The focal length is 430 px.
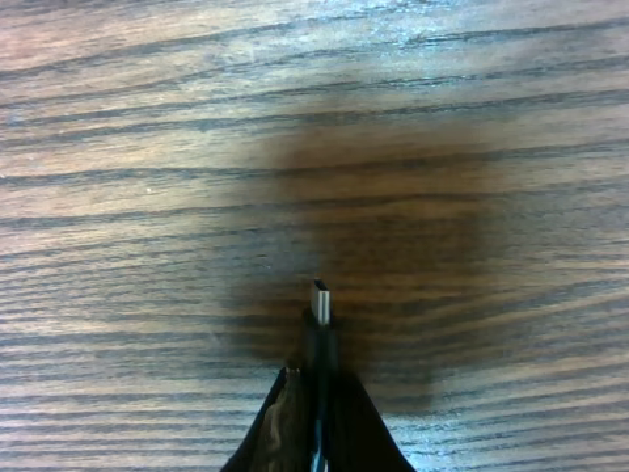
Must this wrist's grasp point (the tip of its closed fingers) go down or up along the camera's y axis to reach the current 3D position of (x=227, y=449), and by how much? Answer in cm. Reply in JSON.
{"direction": "down", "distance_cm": 1.8}

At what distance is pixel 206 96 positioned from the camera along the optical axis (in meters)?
0.09

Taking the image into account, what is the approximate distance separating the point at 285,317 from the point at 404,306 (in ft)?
0.09

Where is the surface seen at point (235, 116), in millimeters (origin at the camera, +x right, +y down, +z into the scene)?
(-16, -24, 87)

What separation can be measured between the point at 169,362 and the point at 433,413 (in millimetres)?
62

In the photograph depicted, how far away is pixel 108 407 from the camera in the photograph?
0.11 meters

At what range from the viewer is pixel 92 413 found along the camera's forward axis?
0.11 metres

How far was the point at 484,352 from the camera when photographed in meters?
0.09

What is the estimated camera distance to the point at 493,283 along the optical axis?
86 millimetres

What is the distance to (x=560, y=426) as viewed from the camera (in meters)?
0.09

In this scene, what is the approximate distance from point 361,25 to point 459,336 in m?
0.07

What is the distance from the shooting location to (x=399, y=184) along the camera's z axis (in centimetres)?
8.5

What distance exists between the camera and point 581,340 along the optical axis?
85mm

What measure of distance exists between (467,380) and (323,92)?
2.68 inches

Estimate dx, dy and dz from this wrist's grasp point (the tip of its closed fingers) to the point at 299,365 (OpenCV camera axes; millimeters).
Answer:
(-7, -5, 2)

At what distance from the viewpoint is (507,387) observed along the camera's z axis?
3.55 inches

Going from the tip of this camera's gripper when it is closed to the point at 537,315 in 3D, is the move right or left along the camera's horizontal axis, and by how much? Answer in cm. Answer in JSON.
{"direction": "right", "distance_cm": 4.2}

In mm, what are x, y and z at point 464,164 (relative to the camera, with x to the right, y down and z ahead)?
(29, -14, 82)

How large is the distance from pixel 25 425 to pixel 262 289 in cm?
7.7

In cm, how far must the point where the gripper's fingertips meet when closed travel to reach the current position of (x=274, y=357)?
1.5

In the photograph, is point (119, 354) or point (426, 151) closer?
point (426, 151)

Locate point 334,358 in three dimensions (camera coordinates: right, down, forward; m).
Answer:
(0.005, 0.027, 0.094)

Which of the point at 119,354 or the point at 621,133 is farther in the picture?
the point at 119,354
